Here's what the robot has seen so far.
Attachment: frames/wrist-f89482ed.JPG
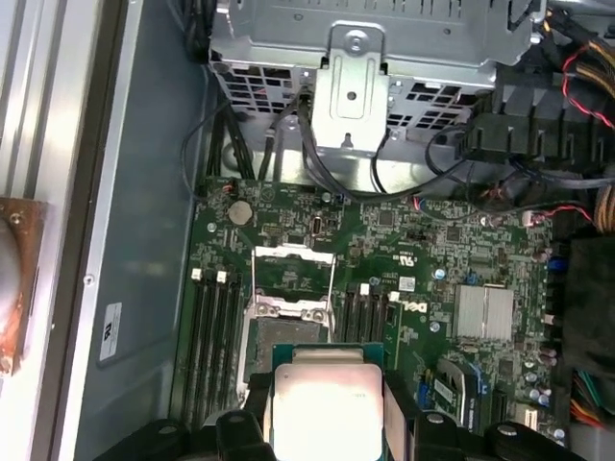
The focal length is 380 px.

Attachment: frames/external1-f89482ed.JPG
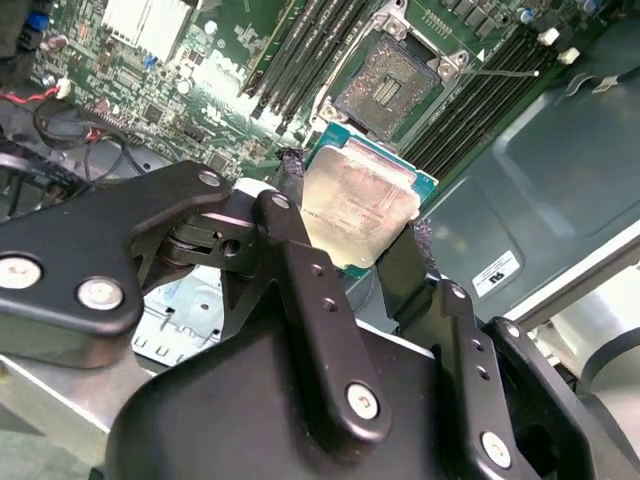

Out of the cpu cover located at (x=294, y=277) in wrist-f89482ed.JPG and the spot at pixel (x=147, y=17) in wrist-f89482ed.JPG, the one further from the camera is the cpu cover located at (x=294, y=277) in wrist-f89482ed.JPG.
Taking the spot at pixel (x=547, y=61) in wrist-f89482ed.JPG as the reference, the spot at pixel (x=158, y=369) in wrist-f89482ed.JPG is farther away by 4.4cm.
